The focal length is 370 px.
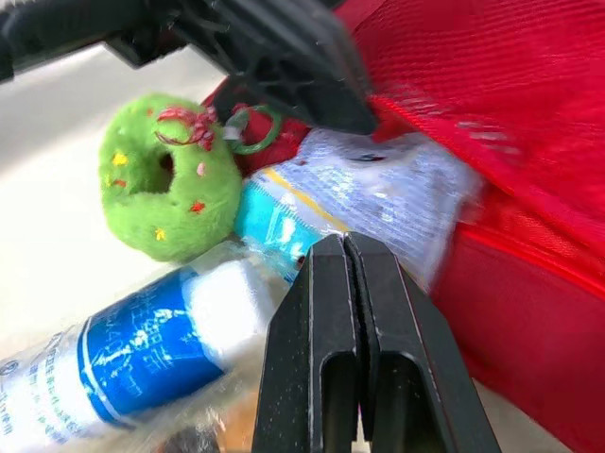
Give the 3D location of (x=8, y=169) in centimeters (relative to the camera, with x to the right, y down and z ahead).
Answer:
(-15.3, -2.9, 18.8)

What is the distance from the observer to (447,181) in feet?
0.352

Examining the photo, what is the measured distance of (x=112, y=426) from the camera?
0.335ft

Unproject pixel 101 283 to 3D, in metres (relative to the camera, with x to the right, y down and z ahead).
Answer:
(-0.081, 0.023, 0.146)

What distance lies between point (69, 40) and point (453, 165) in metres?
0.112

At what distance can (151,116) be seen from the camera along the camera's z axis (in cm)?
13.8

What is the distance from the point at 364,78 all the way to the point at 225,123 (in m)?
0.055

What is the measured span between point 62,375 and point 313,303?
0.086 meters

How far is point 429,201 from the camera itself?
107 millimetres

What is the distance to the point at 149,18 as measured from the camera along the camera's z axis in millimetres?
110

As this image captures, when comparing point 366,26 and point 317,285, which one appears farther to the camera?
point 366,26

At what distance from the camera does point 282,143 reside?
13.4 centimetres

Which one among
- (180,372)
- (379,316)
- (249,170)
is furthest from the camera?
(249,170)

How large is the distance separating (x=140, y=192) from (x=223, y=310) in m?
0.065

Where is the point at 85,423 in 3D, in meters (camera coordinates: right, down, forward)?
(-0.061, 0.055, 0.101)

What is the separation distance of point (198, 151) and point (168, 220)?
2.6cm

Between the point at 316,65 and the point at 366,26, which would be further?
the point at 366,26

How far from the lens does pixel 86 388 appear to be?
3.98 inches

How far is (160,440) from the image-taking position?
0.324 feet

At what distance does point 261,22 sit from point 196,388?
0.334ft

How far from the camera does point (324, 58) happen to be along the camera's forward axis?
0.331 feet

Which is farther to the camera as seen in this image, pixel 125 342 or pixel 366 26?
pixel 366 26

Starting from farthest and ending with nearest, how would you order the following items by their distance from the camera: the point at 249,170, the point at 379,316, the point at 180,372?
the point at 249,170, the point at 180,372, the point at 379,316
